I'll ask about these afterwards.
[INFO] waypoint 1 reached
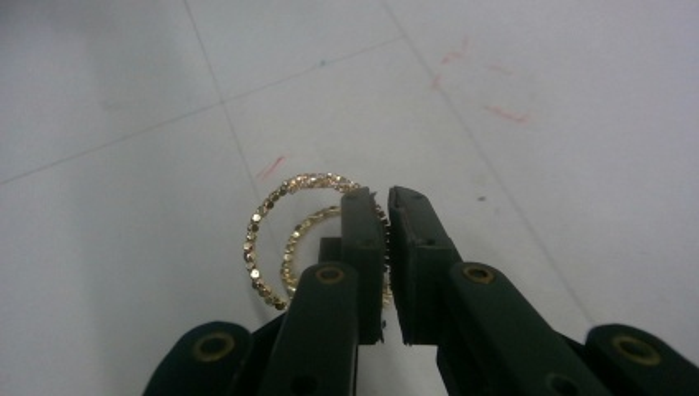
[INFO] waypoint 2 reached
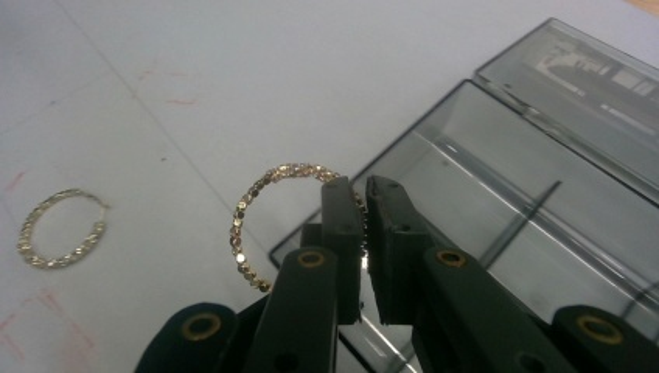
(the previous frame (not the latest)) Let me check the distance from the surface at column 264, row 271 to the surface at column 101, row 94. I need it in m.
around 0.115 m

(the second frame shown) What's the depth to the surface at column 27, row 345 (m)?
around 0.156 m

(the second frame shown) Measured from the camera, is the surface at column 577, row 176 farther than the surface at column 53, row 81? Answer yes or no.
no

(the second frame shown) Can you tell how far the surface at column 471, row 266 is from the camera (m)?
around 0.067 m

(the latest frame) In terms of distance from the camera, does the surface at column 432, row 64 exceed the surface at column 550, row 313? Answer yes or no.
yes

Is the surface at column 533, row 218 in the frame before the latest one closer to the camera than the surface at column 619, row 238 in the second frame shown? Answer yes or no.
yes

